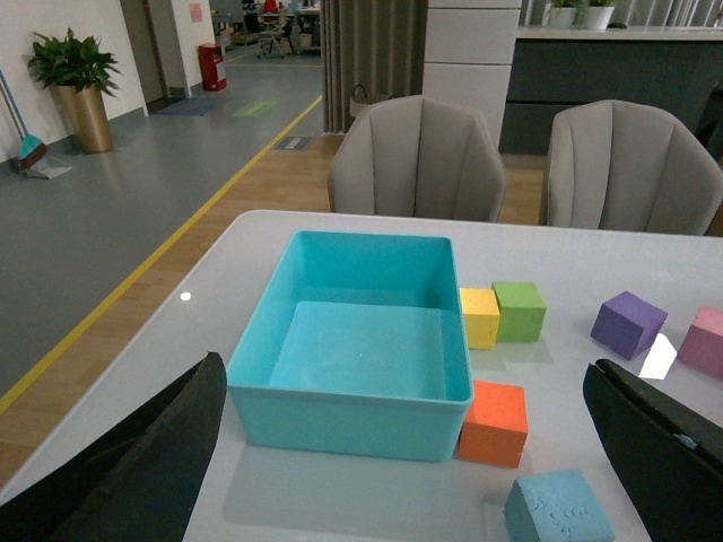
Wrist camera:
The block located at [550, 507] is how far from the camera? Round it. The distance from the camera to the block located at [550, 507] is 36 cm.
How far should the jaws open to grab the purple cube located at [628, 322]? Round it. The purple cube located at [628, 322] has a width of 8 cm.
The purple cube located at [628, 322] and the block located at [550, 507]: distance? Round it. The estimated distance from the block located at [550, 507] to the purple cube located at [628, 322] is 31 cm.
